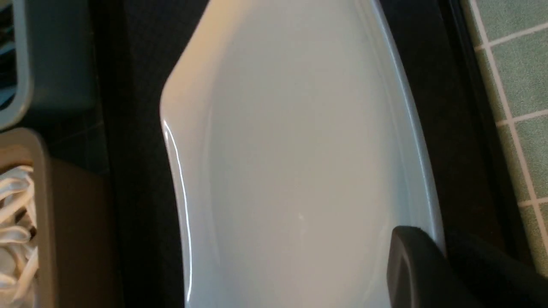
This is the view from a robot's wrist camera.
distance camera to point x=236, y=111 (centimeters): 25
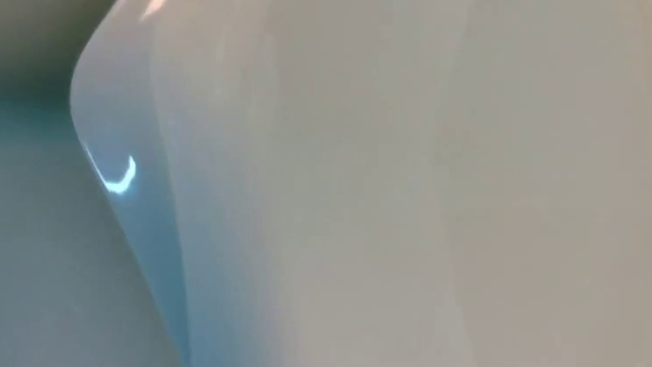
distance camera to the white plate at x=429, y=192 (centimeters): 23
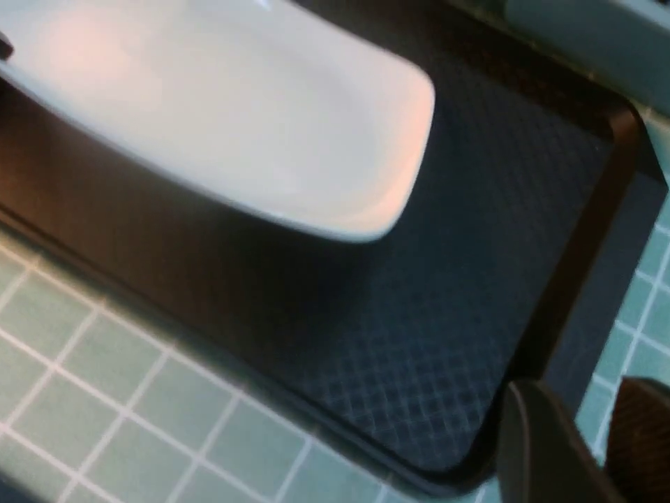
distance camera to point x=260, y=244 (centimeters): 39
